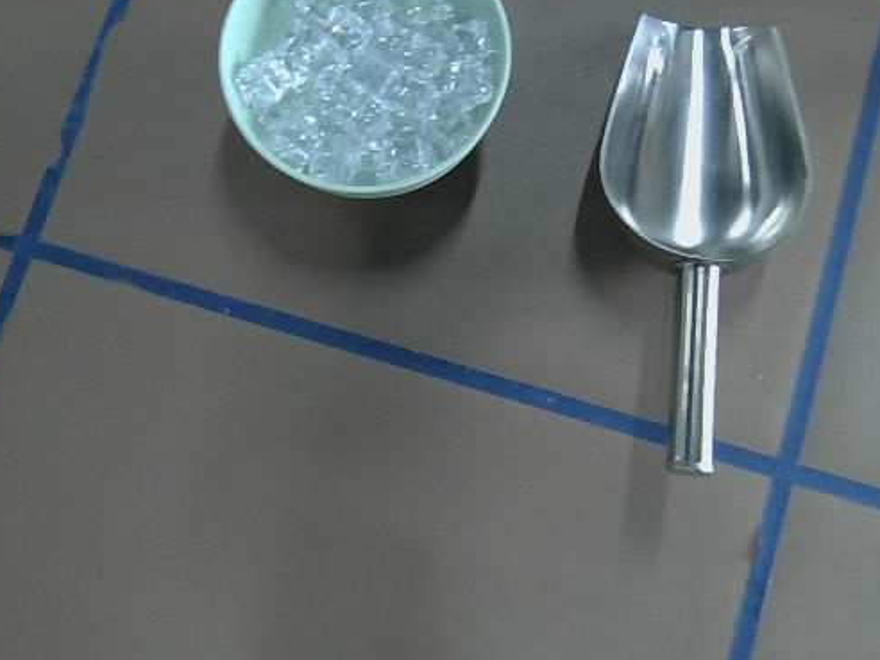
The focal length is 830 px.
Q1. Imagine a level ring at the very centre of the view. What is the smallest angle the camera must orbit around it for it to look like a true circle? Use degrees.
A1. 10 deg.

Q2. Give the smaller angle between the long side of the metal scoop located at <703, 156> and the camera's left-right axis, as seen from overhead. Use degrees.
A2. 83 deg.

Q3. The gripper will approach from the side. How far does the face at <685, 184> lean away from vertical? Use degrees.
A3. 79 deg.

